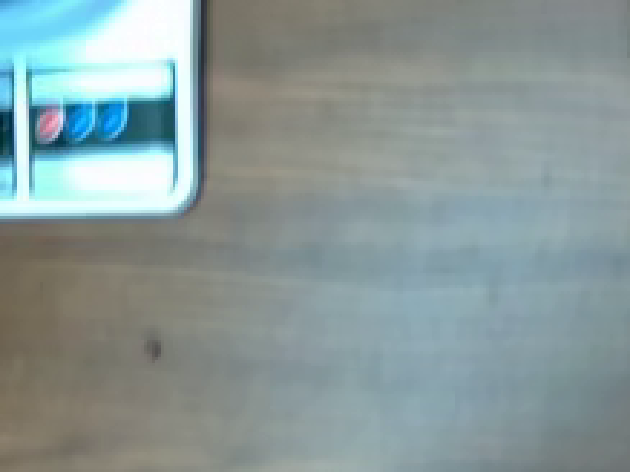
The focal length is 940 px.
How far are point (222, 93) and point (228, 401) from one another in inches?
5.20

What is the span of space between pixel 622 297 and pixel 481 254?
0.056 metres

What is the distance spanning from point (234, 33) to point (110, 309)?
0.431 feet

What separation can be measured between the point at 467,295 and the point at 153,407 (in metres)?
0.139

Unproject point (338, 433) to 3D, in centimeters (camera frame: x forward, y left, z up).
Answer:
(37.7, -0.9, -8.0)

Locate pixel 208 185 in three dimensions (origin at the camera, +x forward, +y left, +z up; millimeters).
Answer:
(402, 46, 21)

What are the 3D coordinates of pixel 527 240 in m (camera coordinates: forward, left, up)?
(0.374, -0.083, -0.002)

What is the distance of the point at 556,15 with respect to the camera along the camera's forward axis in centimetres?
38.6

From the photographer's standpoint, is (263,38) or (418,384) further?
(263,38)

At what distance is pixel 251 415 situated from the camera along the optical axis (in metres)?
0.384

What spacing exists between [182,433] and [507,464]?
134 millimetres

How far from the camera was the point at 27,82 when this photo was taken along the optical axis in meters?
0.401

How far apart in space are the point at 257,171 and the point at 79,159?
0.250ft

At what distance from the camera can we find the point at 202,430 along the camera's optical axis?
1.270 feet

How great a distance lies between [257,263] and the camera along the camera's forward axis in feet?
1.290

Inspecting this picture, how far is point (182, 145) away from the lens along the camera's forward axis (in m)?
0.388

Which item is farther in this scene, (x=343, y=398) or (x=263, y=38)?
(x=263, y=38)

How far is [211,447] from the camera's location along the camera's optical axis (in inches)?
15.17

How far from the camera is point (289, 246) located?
0.392 meters

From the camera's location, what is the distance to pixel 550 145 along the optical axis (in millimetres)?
378
